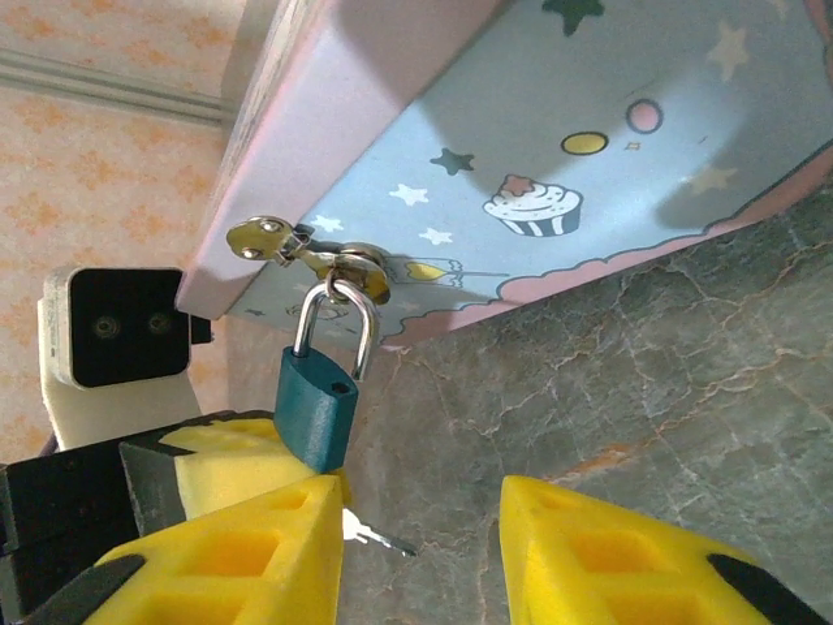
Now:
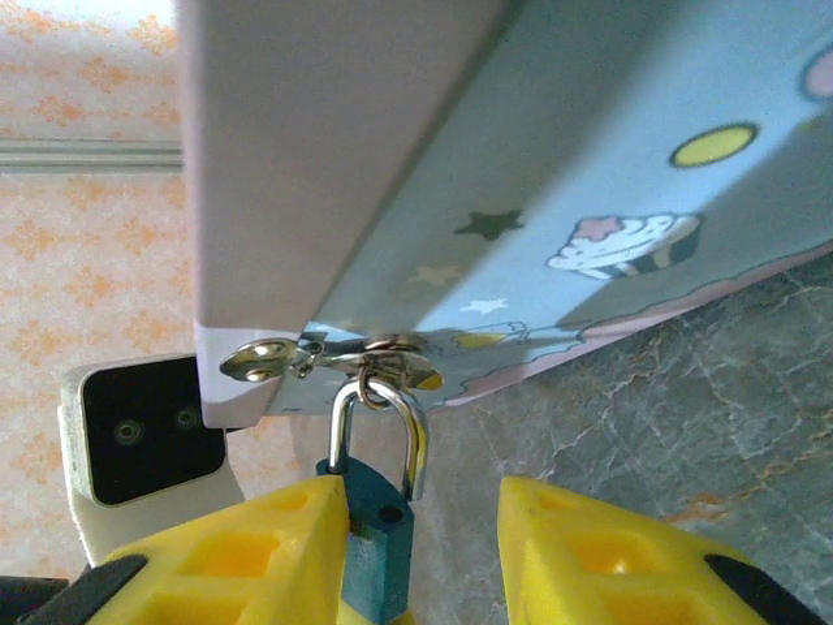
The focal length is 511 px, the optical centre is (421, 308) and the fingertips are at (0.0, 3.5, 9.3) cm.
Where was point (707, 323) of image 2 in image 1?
[639, 317]
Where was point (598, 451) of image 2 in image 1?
[539, 411]
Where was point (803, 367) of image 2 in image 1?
[698, 353]
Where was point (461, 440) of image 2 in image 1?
[416, 401]
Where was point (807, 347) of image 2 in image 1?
[703, 339]
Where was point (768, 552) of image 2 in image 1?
[653, 485]
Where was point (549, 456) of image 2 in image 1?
[497, 415]
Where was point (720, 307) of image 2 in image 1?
[650, 306]
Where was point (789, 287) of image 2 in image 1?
[698, 296]
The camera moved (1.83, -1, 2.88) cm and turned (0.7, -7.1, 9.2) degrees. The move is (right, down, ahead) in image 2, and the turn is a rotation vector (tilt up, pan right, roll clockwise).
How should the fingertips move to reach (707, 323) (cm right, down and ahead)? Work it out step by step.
Match in image 1: (639, 317)
Lens distortion: small
Without the rotation = (639, 317) rotated by (-0.7, 7.1, -9.2) degrees = (717, 281)
Parallax in y = 281 - 323 = -42 px
Pixels from centre = 281 - 308 = -27 px
Depth = (focal length × move down - pixels from centre × move ahead) / parallax = (511 × (-1) - (-27) × 2.88) / (-42) = (-511 - (-77.76)) / (-42) = -433.24 / (-42) = 10.3 cm
Right of the camera = (x - centre x) × depth / focal length = (707 - 421) × 10.3 / 511 = 5.8 cm
Down from the camera = (y - centre y) × depth / focal length = (323 - 308) × 10.3 / 511 = 0.3 cm
From the fingertips = (right, down, depth) - fingertips = (5.8, 0.3, 10.3) - (0.0, 3.5, 9.3) = (5.8, -3.2, 1.0) cm
Between the fingers? no
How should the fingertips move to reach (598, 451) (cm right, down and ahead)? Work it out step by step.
Match in image 1: (539, 411)
Lens distortion: small
Without the rotation = (539, 411) rotated by (-0.7, 7.1, -9.2) degrees = (625, 395)
Parallax in y = 395 - 451 = -56 px
Pixels from centre = 395 - 308 = 87 px
Depth = (focal length × move down - pixels from centre × move ahead) / parallax = (511 × (-1) - 87 × 2.88) / (-56) = (-511 - 250.56) / (-56) = -761.56 / (-56) = 13.6 cm
Right of the camera = (x - centre x) × depth / focal length = (598 - 421) × 13.6 / 511 = 4.7 cm
Down from the camera = (y - centre y) × depth / focal length = (451 - 308) × 13.6 / 511 = 3.8 cm
From the fingertips = (right, down, depth) - fingertips = (4.7, 3.8, 13.6) - (0.0, 3.5, 9.3) = (4.7, 0.3, 4.3) cm
Between the fingers? no
